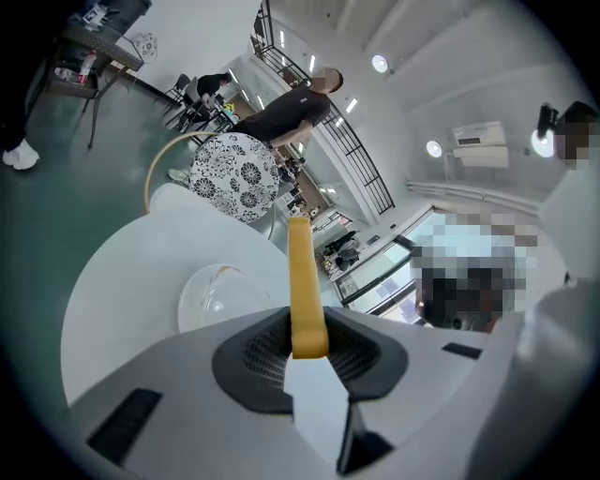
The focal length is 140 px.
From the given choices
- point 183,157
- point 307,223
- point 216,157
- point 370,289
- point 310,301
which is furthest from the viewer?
point 370,289

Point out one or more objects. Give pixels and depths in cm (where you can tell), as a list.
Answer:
- bread slice [300, 273]: 10.8 cm
- small plate [210, 300]

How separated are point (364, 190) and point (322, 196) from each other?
201.8 centimetres

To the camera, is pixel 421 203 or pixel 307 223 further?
pixel 421 203

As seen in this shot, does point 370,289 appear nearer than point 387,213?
Yes

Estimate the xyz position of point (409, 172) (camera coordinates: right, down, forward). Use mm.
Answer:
(4292, -2706, 4587)

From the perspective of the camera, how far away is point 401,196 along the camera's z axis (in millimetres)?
5099

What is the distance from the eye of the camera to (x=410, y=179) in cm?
474.2

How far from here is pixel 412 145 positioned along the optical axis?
3.977 meters

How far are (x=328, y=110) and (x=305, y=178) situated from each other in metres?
5.346

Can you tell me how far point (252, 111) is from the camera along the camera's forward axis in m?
4.668

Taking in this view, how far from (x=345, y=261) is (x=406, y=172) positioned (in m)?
4.433

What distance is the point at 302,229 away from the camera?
129 millimetres

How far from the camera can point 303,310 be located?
0.307 ft

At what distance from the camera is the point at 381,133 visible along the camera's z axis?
4.067 m

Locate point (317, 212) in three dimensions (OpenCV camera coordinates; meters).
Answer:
(0.693, -1.230, 6.346)

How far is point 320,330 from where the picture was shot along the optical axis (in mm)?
86

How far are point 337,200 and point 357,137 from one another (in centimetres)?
272.5
